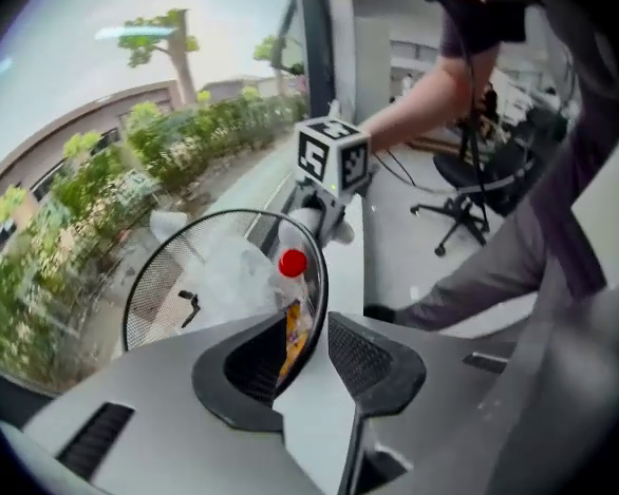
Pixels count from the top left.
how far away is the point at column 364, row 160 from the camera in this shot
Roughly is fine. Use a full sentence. In camera coordinates, the point at column 364, row 160 has a depth of 18 cm.
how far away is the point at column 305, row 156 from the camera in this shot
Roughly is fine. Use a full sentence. In camera coordinates, the point at column 305, row 156 has a depth of 18 cm.
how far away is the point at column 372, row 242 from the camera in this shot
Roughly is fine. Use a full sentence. In camera coordinates, the point at column 372, row 242 has a depth of 92 cm.
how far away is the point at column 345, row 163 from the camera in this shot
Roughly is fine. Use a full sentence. In camera coordinates, the point at column 345, row 163 has a depth of 16 cm.
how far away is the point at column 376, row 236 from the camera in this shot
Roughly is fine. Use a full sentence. In camera coordinates, the point at column 376, row 236 has a depth of 94 cm.
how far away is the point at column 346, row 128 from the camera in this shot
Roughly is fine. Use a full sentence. In camera coordinates, the point at column 346, row 128 has a depth of 16 cm.
